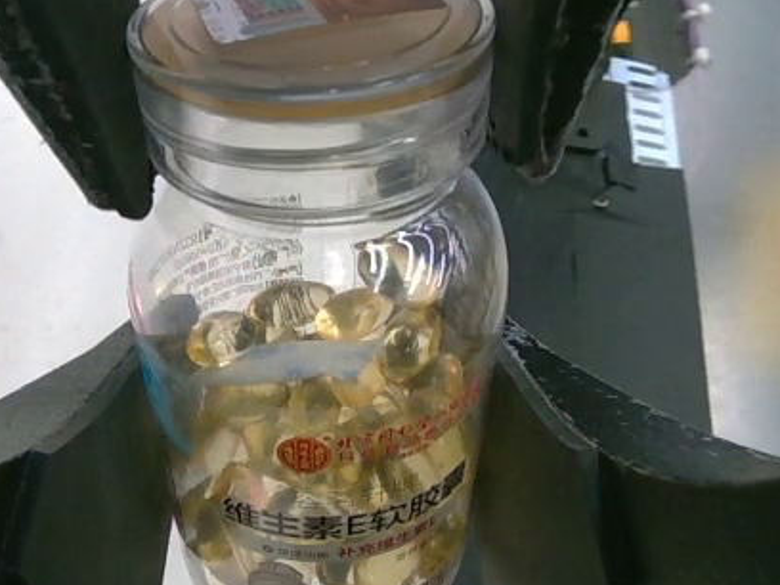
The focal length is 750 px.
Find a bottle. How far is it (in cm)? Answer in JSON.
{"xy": [320, 255], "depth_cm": 8.5}
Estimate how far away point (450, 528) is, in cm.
11.2
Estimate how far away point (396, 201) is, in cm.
8.3
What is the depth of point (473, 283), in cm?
9.5
